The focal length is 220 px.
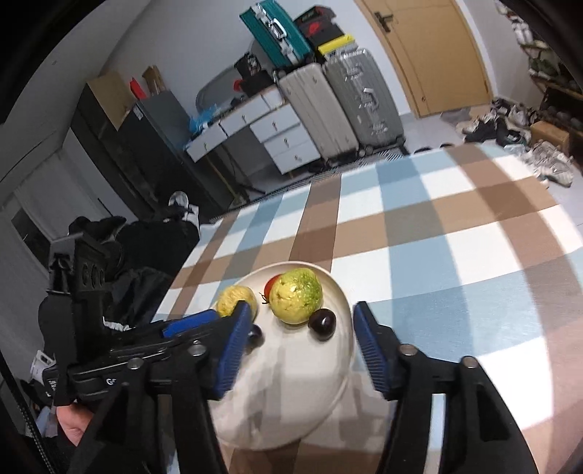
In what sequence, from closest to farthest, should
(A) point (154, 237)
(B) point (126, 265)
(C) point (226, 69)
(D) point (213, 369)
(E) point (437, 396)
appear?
(D) point (213, 369), (E) point (437, 396), (B) point (126, 265), (A) point (154, 237), (C) point (226, 69)

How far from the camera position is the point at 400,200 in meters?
0.28

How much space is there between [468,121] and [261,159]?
2.15 metres

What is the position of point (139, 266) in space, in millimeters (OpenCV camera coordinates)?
(-566, 50, 629)

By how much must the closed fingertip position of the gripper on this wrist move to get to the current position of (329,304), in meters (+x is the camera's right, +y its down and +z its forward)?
(0.026, 0.015, 0.084)

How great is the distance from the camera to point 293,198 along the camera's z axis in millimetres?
450

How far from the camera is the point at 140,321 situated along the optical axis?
56.6 centimetres

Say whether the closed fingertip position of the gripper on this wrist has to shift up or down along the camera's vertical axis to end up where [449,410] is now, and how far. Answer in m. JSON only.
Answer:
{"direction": "down", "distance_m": 0.023}

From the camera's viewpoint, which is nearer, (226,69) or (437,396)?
(437,396)

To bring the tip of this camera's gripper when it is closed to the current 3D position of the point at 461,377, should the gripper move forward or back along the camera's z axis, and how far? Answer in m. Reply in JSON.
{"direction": "back", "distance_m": 0.073}

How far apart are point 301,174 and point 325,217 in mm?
1725

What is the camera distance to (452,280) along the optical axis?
171 mm

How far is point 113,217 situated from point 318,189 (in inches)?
35.60

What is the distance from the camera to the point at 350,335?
0.17 meters

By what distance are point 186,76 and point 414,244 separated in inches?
111.72

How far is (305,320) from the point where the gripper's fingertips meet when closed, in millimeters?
82

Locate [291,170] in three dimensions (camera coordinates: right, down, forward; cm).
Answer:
(-9.5, -72.3, 188.5)

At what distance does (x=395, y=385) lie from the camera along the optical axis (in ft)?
0.21

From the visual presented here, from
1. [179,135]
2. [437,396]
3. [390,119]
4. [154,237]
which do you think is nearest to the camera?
[437,396]

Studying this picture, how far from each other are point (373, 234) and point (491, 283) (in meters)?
0.15

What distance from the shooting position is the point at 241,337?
0.317ft

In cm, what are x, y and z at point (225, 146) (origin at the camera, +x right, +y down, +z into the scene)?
(-84.8, -116.7, 217.4)

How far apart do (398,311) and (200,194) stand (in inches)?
90.13

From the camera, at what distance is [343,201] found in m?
0.35

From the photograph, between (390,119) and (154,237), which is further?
(390,119)

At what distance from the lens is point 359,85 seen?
1231 mm

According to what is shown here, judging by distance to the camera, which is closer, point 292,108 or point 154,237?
point 154,237
